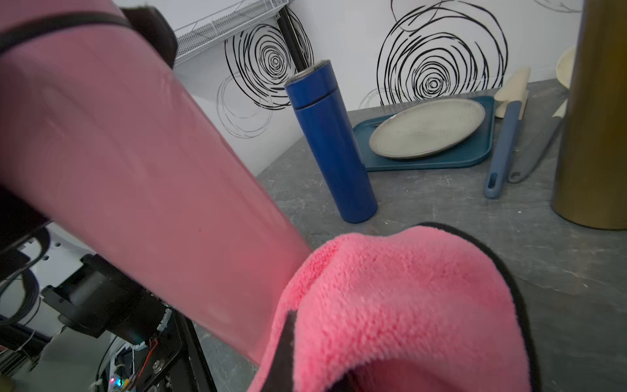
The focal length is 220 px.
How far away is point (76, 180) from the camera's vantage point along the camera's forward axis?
71 mm

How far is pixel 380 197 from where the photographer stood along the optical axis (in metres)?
0.380

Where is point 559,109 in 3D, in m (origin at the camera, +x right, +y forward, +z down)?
(0.376, 0.326, -0.119)

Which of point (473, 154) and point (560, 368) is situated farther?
point (473, 154)

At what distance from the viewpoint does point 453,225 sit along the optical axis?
11.05 inches

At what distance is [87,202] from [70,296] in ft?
1.040

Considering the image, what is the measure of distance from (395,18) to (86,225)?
0.729 m

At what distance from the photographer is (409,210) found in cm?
33.0

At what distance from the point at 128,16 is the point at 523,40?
656 millimetres

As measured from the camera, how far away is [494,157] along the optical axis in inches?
11.79

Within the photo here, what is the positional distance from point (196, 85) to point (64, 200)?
689 mm

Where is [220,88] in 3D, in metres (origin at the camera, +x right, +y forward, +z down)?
(-0.270, 0.686, -0.311)

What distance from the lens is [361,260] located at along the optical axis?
0.085 m

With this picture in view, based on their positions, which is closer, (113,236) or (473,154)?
(113,236)

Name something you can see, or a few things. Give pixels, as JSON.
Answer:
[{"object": "cloth", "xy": [407, 305]}]

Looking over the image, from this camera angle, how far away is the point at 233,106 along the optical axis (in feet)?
2.349

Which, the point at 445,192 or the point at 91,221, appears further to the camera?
the point at 445,192

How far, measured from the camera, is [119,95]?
0.072 metres
